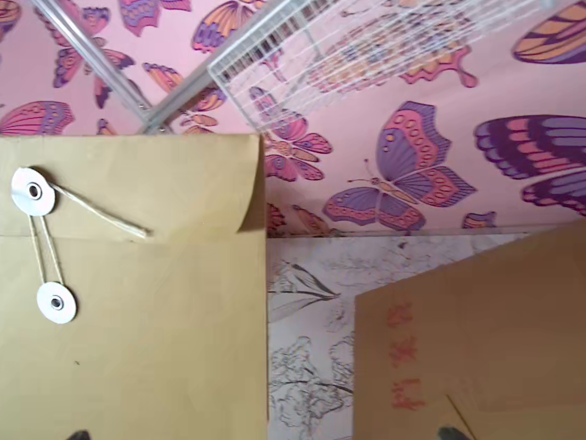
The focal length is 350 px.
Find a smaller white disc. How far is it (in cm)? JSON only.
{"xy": [57, 303], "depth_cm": 20.5}
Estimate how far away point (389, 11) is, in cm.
40.0
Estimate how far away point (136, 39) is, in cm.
67.8
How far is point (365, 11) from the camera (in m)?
0.414
